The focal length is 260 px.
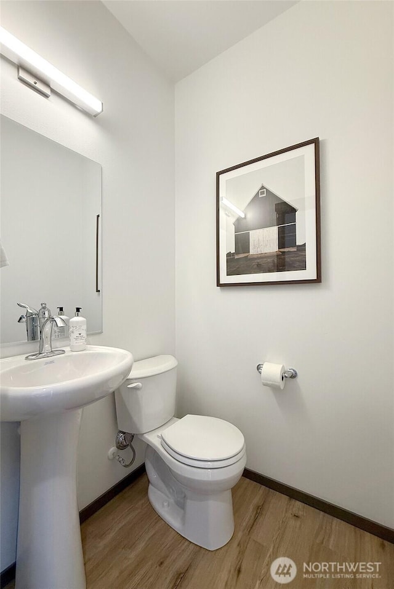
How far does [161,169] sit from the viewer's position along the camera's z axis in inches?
69.5

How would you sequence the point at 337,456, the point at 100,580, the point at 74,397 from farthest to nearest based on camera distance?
the point at 337,456 → the point at 100,580 → the point at 74,397

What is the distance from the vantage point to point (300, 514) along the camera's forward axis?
131 cm

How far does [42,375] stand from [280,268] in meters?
1.21

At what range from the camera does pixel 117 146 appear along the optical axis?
1.45 metres

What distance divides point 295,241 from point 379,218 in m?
0.36

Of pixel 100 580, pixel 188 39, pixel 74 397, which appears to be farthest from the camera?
pixel 188 39

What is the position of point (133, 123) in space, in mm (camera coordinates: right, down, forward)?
(-382, -1027, 1547)

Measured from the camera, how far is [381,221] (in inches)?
45.4

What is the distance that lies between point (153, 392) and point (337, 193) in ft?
4.51

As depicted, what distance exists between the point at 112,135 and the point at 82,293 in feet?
2.91

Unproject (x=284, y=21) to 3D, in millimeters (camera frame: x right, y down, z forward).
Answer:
(476, -1484, 1400)

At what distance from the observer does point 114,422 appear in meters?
1.44

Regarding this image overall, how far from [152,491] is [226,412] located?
0.59 m

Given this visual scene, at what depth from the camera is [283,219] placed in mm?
1395

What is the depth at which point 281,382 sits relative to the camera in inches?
52.5

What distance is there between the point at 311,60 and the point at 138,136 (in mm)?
1006

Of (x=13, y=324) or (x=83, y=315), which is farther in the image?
(x=83, y=315)

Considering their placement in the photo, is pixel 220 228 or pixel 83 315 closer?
pixel 83 315

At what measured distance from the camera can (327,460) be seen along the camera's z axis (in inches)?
51.4

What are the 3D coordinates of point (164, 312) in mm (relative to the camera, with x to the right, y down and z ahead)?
(-224, 126, 1790)

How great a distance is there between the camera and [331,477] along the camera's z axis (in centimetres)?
130

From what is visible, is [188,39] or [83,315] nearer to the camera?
[83,315]
